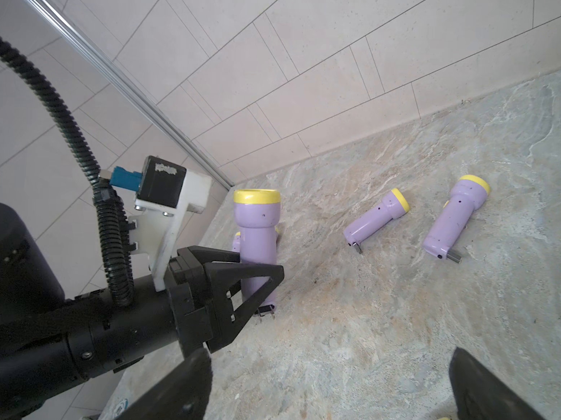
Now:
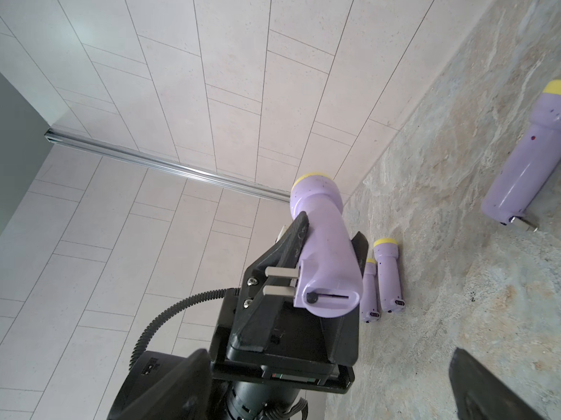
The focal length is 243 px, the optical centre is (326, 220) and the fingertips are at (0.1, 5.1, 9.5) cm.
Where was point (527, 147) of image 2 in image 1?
[375, 211]
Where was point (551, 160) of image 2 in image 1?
[380, 223]
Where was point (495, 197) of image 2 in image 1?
[351, 229]
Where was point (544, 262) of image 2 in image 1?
[358, 270]
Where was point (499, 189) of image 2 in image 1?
[355, 225]
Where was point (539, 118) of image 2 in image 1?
[384, 201]
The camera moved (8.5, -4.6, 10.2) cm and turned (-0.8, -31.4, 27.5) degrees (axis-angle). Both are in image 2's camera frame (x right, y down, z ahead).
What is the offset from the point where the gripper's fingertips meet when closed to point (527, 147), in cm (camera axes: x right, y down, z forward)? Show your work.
In image 1: (375, 211)
Lens distortion: small, but non-square pixels can throw off triangulation
Estimated depth ≈ 22.4 cm
Right of the camera ≈ 18.6 cm
Down from the camera ≈ -6.4 cm
From the fingertips = (right, down, depth) - fingertips = (18.6, -6.4, 22.4) - (0.1, 5.1, 9.5) = (18.5, -11.5, 12.9) cm
Is that point where the fingertips would close? no
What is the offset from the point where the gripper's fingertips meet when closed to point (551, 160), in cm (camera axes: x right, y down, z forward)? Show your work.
In image 1: (380, 223)
Lens distortion: small, but non-square pixels can throw off triangulation
Estimated depth ≈ 21.9 cm
Right of the camera ≈ 20.3 cm
Down from the camera ≈ -5.1 cm
From the fingertips = (right, down, depth) - fingertips = (20.3, -5.1, 21.9) - (0.1, 5.1, 9.5) = (20.2, -10.2, 12.4) cm
Is that point where the fingertips would close? no
